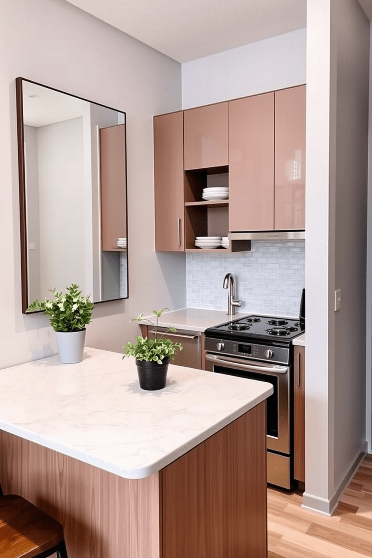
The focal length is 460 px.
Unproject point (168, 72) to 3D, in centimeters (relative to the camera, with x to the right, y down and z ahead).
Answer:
(-13, -155, 347)

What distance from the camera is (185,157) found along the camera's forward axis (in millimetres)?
3244

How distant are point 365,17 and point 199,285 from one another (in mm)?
2142

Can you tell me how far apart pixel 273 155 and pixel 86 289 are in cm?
140

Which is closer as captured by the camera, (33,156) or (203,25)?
(33,156)

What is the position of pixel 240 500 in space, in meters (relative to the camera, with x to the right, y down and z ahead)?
(0.20, 0.83, 1.73)

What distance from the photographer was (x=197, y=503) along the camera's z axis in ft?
4.96

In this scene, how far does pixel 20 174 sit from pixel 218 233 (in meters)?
1.60

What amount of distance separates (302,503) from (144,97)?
9.14ft

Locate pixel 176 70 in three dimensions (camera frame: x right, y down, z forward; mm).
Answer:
(-71, -1607, 3570)

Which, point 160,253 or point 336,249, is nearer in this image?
point 336,249

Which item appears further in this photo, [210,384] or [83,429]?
[210,384]

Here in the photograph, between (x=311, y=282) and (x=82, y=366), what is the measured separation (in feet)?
4.09

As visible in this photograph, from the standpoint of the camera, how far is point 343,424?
2.72 m

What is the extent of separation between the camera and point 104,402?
1750 mm

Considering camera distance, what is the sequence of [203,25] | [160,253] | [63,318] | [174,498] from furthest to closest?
1. [160,253]
2. [203,25]
3. [63,318]
4. [174,498]

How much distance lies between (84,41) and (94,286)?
1458 mm

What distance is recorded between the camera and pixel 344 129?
2570mm

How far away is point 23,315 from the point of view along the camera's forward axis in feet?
7.94

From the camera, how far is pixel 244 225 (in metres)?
3.02

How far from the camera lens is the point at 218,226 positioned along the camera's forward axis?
139 inches

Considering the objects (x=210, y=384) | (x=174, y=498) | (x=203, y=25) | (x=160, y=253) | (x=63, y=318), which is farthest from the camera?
(x=160, y=253)

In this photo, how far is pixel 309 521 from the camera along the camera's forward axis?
244 centimetres
